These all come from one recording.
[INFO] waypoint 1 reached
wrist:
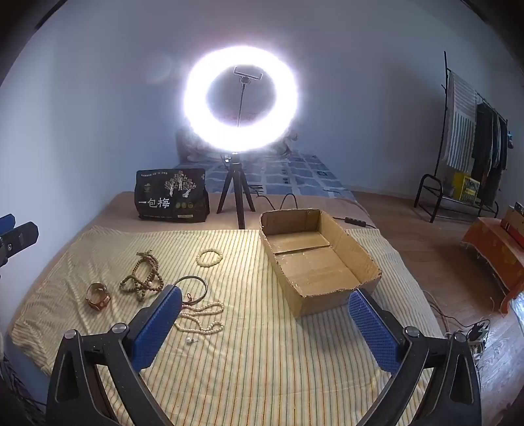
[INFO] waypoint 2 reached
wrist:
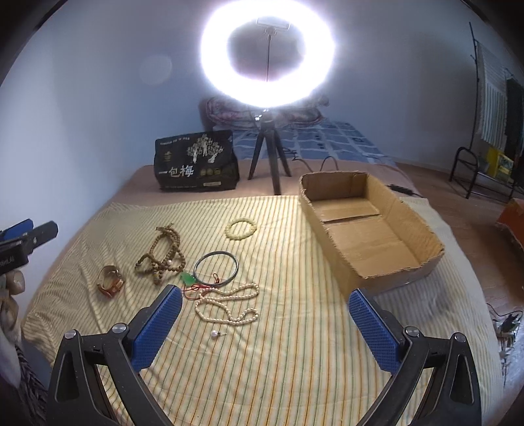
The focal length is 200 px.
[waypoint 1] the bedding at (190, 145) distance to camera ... 1187 millimeters
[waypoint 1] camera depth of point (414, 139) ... 1468 millimeters
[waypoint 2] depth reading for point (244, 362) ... 187 millimeters
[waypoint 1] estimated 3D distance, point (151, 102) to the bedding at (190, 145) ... 431 millimeters
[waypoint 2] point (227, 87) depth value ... 342 millimeters
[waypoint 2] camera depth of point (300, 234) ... 346 millimeters
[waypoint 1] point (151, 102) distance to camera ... 782 millimeters
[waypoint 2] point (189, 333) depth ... 216 millimeters
